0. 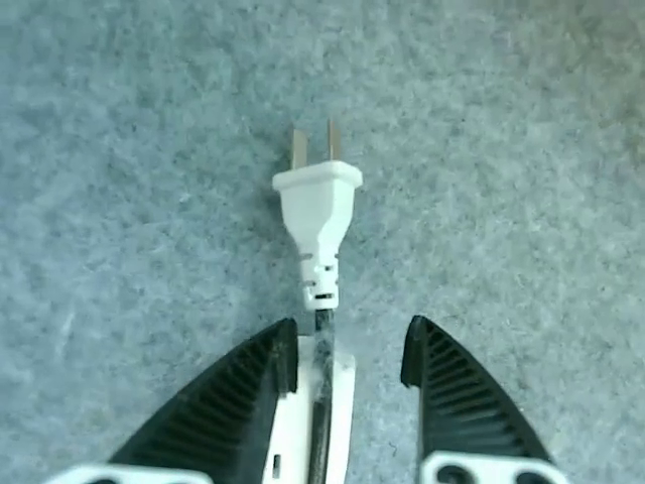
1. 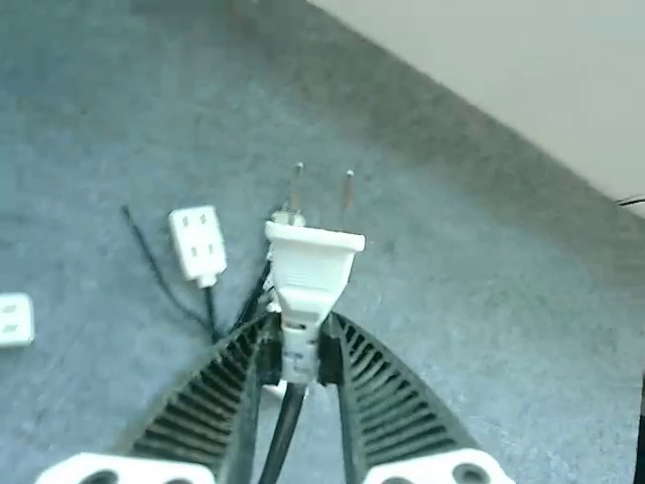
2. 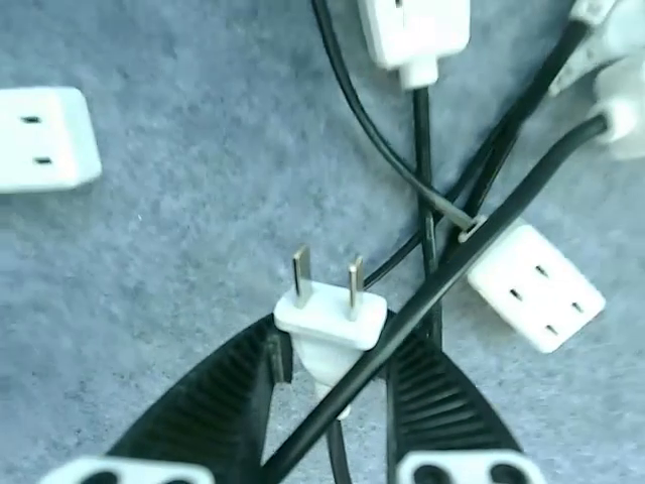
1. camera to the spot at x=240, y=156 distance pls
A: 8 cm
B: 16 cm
B
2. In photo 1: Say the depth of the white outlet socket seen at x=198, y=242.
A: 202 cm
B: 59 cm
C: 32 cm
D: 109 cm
C
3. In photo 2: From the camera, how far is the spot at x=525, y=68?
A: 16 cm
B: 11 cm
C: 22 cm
A
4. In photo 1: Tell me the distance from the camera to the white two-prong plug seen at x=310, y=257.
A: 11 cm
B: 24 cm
A
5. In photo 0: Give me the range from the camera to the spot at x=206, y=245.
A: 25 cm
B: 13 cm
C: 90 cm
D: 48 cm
B
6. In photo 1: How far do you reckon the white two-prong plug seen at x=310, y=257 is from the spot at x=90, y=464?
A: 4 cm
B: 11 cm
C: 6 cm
C
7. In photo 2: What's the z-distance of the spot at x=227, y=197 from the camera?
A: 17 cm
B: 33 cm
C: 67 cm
A
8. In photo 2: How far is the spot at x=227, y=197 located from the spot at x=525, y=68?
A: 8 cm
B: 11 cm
B
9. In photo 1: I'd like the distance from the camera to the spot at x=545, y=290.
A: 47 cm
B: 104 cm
A
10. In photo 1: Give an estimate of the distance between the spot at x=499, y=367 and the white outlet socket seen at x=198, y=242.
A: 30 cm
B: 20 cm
A
